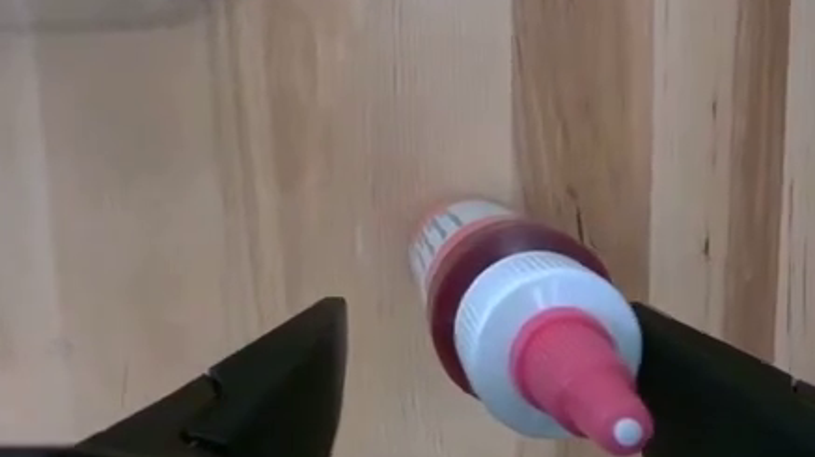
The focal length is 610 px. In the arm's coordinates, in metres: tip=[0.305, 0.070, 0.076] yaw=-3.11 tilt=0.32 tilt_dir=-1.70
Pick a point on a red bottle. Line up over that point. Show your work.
Red bottle: pixel (493, 297)
Going straight down, the gripper lands at: (493, 332)
Gap right in the image ~ -0.002 m
Gap up in the image ~ 0.008 m
Image right, in the arm's axes = (cos(yaw), sin(yaw)) = (cos(-3.11), sin(-3.11)) = (-1.000, -0.032)
Image up, in the arm's axes = (-sin(yaw), cos(yaw)) = (0.032, -1.000)
Move = gap right * image right + gap up * image up = -0.002 * (-1.000, -0.032) + 0.008 * (0.032, -1.000) = (0.002, -0.008) m
New position = tip + move = (0.305, 0.070) + (0.002, -0.008) = (0.307, 0.062) m
Distance to move = sqrt(0.002**2 + (-0.008)**2) = 0.008 m
Lined up already (within 0.02 m)? 0.008 < 0.02, so yes
